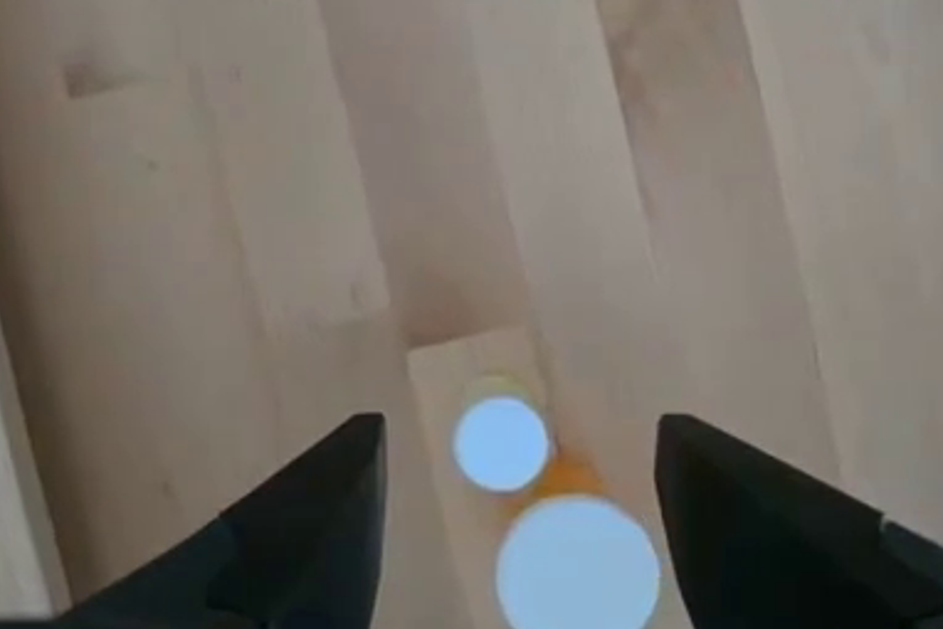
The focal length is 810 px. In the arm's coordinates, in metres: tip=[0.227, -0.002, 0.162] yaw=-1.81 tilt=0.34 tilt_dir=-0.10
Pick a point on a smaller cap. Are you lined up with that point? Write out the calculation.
Smaller cap: pixel (502, 432)
Where the gripper would land: (492, 345)
Offset right in the image ≈ 0.002 m
Offset up in the image ≈ -0.019 m
Image right, in the arm's axes = (cos(yaw), sin(yaw)) = (cos(-1.81), sin(-1.81)) = (-0.237, -0.972)
Image up, in the arm's axes = (-sin(yaw), cos(yaw)) = (0.972, -0.237)
Move = offset right * image right + offset up * image up = 0.002 * (-0.237, -0.972) + (-0.019) * (0.972, -0.237) = (-0.019, 0.003) m
New position = tip + move = (0.227, -0.002) + (-0.019, 0.003) = (0.208, 0.001) m
Distance to move = sqrt((-0.019)^2 + 0.003^2) = 0.019 m
Lined up (within 0.02 m)? 0.019 < 0.02, so yes
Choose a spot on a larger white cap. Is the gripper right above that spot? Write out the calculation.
Larger white cap: pixel (578, 558)
Where the gripper would land: (492, 345)
Offset right in the image ≈ 0.022 m
Offset up in the image ≈ -0.053 m
Image right, in the arm's axes = (cos(yaw), sin(yaw)) = (cos(-1.81), sin(-1.81)) = (-0.237, -0.972)
Image up, in the arm's axes = (-sin(yaw), cos(yaw)) = (0.972, -0.237)
Move = offset right * image right + offset up * image up = 0.022 * (-0.237, -0.972) + (-0.053) * (0.972, -0.237) = (-0.057, -0.009) m
New position = tip + move = (0.227, -0.002) + (-0.057, -0.009) = (0.170, -0.011) m
Distance to move = sqrt((-0.057)^2 + (-0.009)^2) = 0.058 m
Lined up (within 0.02 m)? 0.058 >= 0.02, so no
